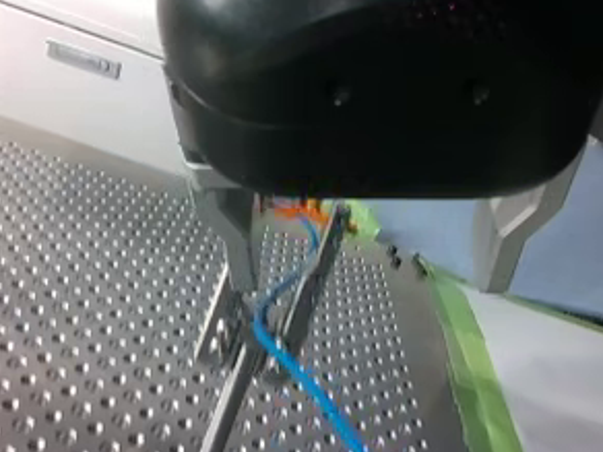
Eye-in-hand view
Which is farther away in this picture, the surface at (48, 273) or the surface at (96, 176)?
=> Of the surface at (48, 273) and the surface at (96, 176), the one farther from the camera is the surface at (96, 176).
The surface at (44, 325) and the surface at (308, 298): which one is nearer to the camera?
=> Out of the surface at (44, 325) and the surface at (308, 298), closest to the camera is the surface at (308, 298).
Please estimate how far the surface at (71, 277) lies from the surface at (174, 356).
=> Taking depth into account, the surface at (71, 277) and the surface at (174, 356) are 9.6 cm apart.
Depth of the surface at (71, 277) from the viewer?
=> The distance between the camera and the surface at (71, 277) comes out to 41.6 cm.
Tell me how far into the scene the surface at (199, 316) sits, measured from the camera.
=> Looking through the camera, the surface at (199, 316) is about 42.3 cm away.
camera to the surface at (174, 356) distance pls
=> The distance between the lens and the surface at (174, 356) is 37.4 cm.
